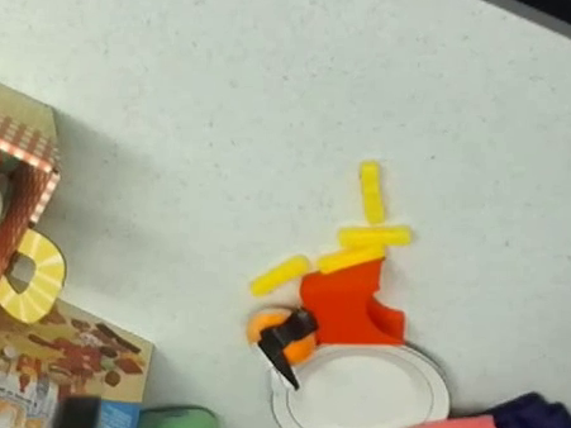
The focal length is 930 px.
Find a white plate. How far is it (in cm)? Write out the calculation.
Pixel: (372, 391)
Edges: (277, 421), (432, 364)
Apparent size = sqrt((432 - 277)**2 + (421 - 364)**2) = 165 px
Physical size ~ 14.7 cm
Distance = focal length * physical size / apparent size = 930 * 14.7 / 165 = 82.9 cm
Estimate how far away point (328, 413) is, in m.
0.83
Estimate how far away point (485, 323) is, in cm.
76.2
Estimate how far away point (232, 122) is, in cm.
67.2
